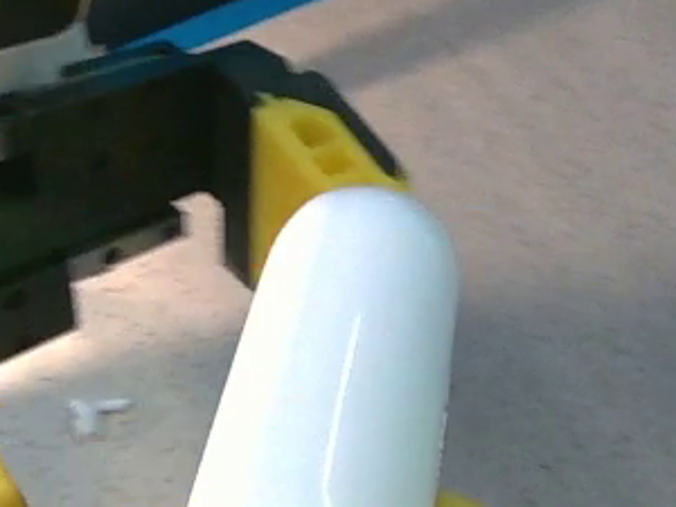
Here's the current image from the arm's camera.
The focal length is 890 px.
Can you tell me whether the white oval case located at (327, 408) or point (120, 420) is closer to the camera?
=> the white oval case located at (327, 408)
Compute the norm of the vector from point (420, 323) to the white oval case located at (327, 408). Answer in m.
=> about 0.014 m
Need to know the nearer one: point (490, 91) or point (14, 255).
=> point (14, 255)
